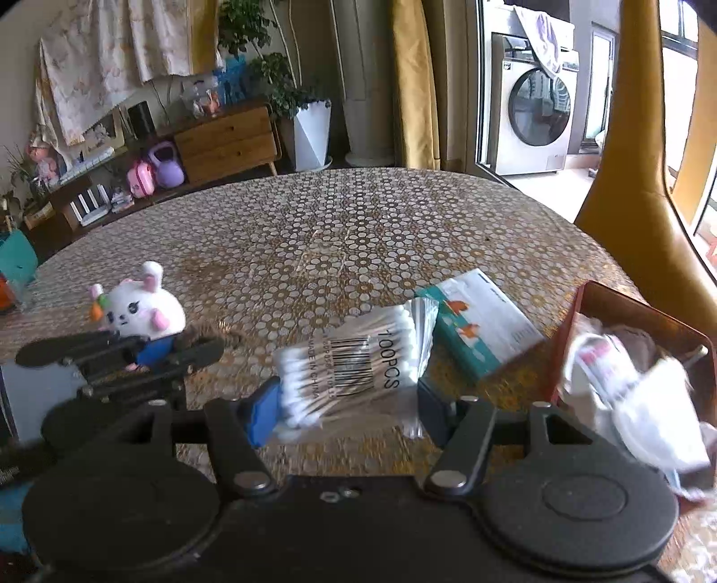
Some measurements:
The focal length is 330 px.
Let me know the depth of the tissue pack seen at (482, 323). about 29.8 cm
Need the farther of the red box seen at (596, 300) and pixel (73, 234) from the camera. pixel (73, 234)
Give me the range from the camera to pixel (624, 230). about 52.0 cm
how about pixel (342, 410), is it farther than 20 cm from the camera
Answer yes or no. no
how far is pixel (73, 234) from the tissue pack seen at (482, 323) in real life about 226.8 cm
